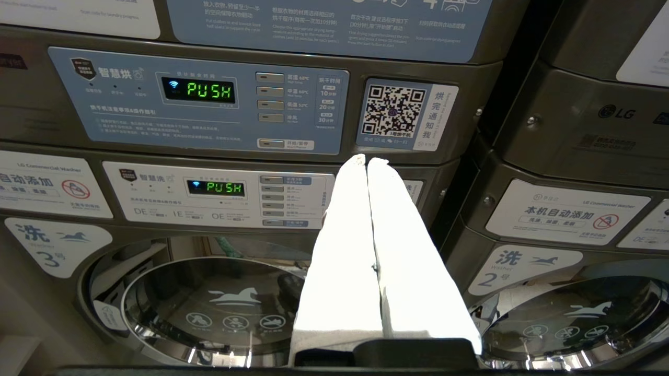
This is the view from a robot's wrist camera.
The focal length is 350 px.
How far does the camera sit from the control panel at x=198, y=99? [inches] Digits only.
13.8
